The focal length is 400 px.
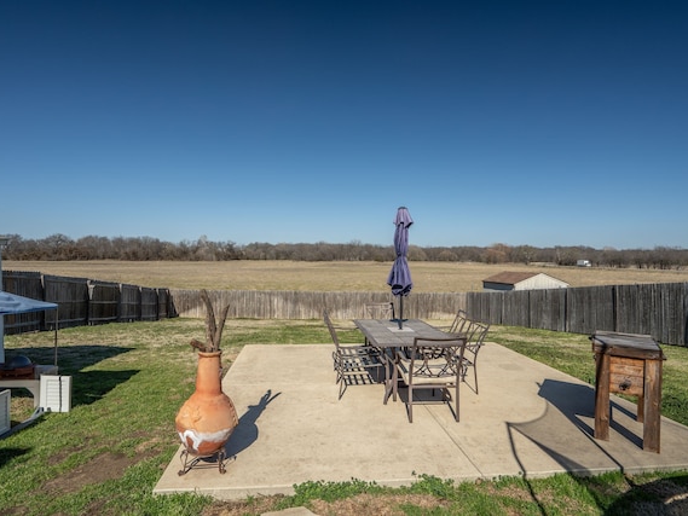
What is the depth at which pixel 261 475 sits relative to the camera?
3397 millimetres

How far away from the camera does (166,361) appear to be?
814 centimetres

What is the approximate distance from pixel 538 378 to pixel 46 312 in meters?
14.0

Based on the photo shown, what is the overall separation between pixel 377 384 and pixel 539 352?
5275 mm

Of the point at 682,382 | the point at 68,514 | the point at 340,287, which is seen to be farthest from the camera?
the point at 340,287

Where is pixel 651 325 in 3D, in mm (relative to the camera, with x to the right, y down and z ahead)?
(8919, 1980, 11834)

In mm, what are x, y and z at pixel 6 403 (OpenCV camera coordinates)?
(-3854, 1660, 4448)

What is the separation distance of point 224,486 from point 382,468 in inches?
54.0

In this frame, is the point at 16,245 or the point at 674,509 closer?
the point at 674,509

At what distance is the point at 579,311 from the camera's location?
13.9m

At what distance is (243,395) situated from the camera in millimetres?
5587

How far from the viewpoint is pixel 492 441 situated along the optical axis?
419 centimetres

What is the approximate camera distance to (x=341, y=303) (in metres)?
18.2

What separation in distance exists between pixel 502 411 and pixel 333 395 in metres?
2.22

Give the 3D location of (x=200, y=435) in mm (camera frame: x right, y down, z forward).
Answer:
(-1164, 1438, 3188)

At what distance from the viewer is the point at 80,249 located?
192 ft

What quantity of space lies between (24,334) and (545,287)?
70.4 ft

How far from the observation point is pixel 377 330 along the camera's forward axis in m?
6.78

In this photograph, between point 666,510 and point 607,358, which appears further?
point 607,358

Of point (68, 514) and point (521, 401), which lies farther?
point (521, 401)

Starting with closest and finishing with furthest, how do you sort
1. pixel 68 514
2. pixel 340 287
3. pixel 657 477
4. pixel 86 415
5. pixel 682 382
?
pixel 68 514
pixel 657 477
pixel 86 415
pixel 682 382
pixel 340 287

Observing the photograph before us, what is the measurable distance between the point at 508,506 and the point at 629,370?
78.0 inches

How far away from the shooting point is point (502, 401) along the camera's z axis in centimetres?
547
